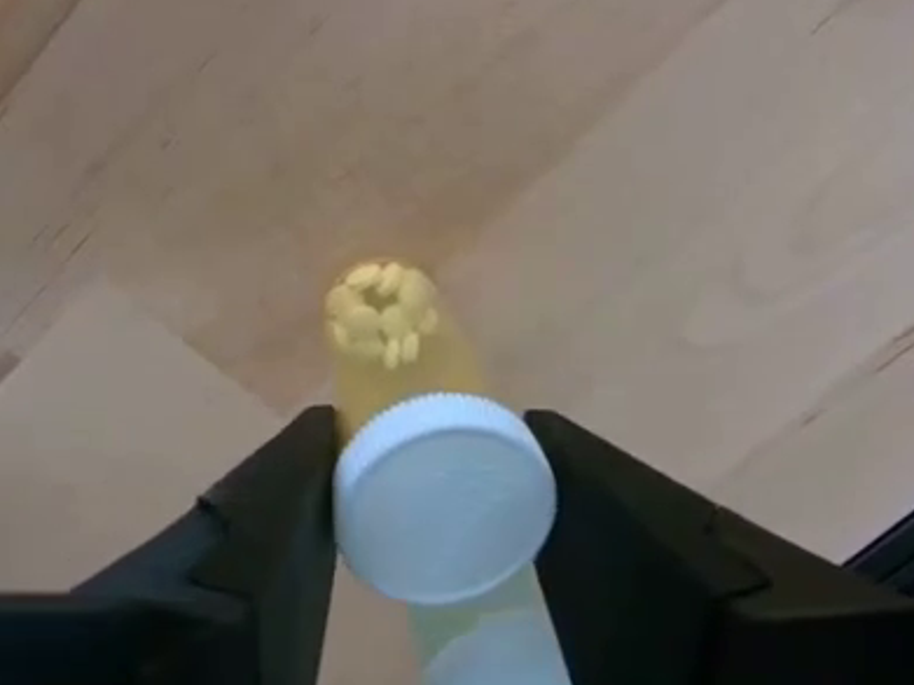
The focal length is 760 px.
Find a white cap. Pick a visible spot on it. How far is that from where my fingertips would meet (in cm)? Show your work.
Where the fingertips would meet: pixel (444, 447), depth ≈ 11.0 cm
White cap: pixel (445, 485), depth ≈ 8.6 cm
Ahead = object depth − fingertip depth = 8.6 − 11.0 = -2.4 cm
Right of the fingertips ≈ -0.2 cm
Down from the fingertips ≈ 0.0 cm
Total distance = √(ahead² + right² + down²) = √((-2.4)² + (-0.2)² + 0.0²) = 2.4 cm
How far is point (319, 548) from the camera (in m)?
0.08
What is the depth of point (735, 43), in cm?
14.1
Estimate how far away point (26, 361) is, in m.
0.15
